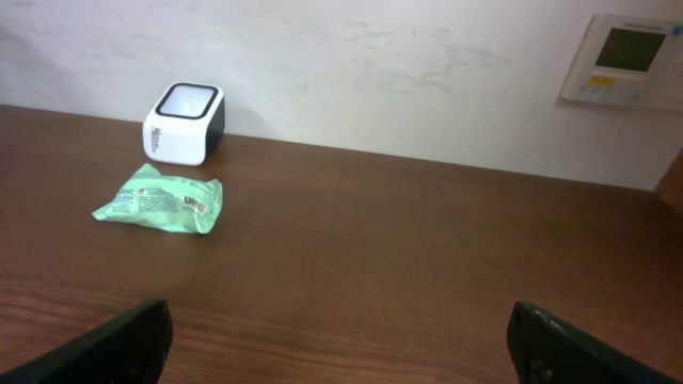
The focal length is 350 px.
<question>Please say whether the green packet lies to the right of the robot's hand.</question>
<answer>No.</answer>
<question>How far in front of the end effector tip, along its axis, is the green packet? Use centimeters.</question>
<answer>24.2 cm.</answer>
